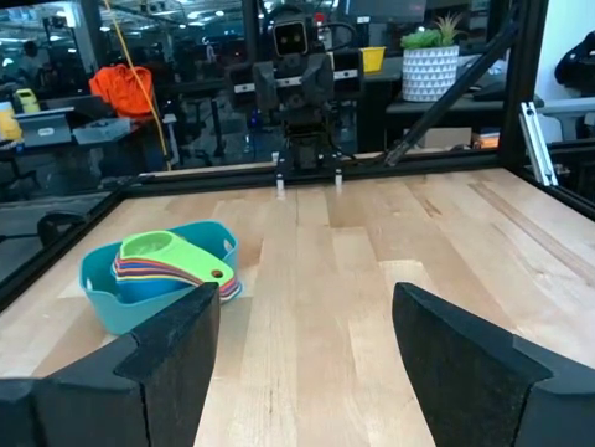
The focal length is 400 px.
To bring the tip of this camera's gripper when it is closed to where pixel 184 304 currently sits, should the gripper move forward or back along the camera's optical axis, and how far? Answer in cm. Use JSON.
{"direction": "back", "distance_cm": 2.3}

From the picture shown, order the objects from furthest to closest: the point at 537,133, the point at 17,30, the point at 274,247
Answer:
1. the point at 17,30
2. the point at 537,133
3. the point at 274,247

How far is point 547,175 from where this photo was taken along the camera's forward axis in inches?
25.93

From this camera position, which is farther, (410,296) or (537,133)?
(537,133)

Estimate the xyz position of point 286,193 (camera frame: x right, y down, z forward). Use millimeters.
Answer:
(-21, -55, 726)

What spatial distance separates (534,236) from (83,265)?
52.2cm

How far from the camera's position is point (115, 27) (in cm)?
326.6

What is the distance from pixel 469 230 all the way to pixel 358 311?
8.99 inches

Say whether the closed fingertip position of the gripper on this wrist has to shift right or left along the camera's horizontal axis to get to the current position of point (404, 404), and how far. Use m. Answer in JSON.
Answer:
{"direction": "right", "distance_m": 0.074}

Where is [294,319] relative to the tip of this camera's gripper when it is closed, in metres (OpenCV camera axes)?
(-0.006, 0.073, 0.282)

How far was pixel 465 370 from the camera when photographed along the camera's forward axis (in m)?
0.07

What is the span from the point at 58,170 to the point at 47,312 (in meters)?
3.87

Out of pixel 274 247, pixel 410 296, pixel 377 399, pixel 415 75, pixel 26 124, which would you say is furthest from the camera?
pixel 26 124

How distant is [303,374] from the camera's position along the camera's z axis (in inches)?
12.76

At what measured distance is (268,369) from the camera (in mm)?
331

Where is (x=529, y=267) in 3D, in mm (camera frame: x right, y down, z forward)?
(248, 47, 447)

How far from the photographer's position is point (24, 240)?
2.98 metres

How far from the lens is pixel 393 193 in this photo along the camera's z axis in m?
0.69

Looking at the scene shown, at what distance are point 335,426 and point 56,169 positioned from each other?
418.0 centimetres

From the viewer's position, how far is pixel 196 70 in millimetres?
3450

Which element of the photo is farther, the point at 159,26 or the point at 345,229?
the point at 159,26

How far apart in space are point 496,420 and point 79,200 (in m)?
4.09

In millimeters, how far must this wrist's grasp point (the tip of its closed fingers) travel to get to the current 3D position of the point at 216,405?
231

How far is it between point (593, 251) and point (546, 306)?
13.7cm

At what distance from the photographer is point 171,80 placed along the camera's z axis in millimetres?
3431

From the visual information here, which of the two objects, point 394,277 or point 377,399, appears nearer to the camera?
point 377,399

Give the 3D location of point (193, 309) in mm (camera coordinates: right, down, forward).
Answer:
(-22, 19, 85)
